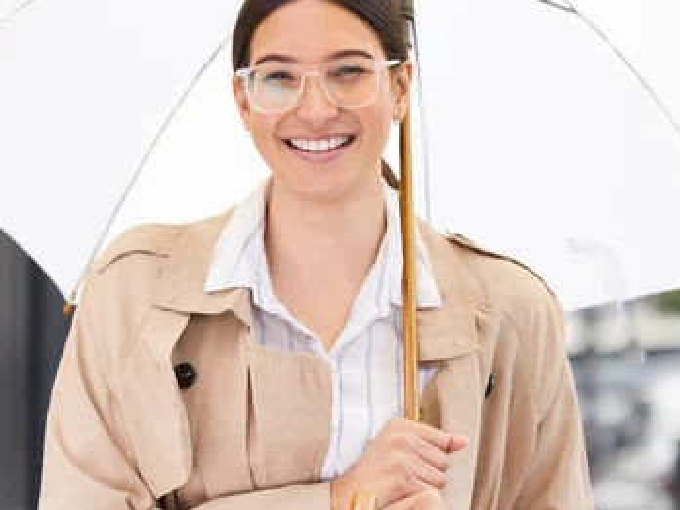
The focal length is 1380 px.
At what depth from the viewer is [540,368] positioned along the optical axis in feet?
6.62

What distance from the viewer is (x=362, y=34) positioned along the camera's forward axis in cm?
188

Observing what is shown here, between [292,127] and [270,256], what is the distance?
0.23 metres

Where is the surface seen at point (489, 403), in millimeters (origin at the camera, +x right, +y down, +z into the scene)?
(217, 216, 2006)

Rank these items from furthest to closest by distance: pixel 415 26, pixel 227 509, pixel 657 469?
pixel 657 469
pixel 415 26
pixel 227 509

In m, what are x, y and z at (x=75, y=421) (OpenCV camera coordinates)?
(-0.36, 0.23, 1.87)

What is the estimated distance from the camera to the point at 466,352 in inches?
76.3

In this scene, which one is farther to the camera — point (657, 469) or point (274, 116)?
point (657, 469)

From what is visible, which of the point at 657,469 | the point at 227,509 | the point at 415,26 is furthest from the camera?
the point at 657,469

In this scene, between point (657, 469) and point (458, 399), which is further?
point (657, 469)

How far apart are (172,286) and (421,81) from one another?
0.72 meters

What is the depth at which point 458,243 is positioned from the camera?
211cm

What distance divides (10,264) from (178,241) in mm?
7416

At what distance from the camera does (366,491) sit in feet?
5.84

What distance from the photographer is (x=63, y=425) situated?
1.88 m

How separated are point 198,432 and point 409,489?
321 millimetres

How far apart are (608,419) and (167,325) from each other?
1093 centimetres

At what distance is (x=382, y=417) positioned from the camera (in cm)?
193

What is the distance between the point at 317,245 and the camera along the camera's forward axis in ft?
6.58

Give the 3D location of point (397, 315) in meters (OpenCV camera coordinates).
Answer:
(0.08, 0.09, 1.99)

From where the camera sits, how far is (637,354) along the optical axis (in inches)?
115

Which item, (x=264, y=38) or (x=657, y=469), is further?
(x=657, y=469)

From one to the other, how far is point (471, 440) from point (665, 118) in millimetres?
753
